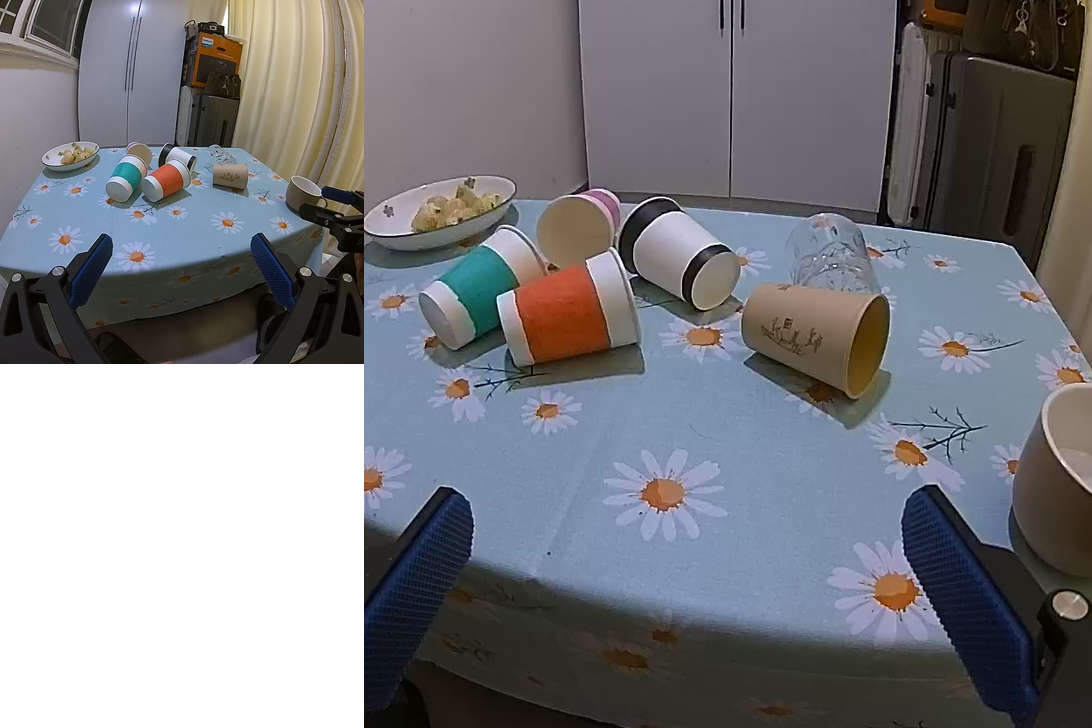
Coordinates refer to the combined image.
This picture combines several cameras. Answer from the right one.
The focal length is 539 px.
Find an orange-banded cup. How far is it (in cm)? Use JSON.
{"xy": [571, 316], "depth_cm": 35.5}
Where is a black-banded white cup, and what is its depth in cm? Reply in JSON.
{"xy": [680, 254], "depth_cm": 42.3}
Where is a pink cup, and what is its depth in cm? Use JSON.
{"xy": [581, 225], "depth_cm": 48.5}
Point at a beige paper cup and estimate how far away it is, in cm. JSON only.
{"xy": [818, 334], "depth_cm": 32.7}
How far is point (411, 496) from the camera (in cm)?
27.7
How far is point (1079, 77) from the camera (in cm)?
85.3
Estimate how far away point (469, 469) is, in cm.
29.9
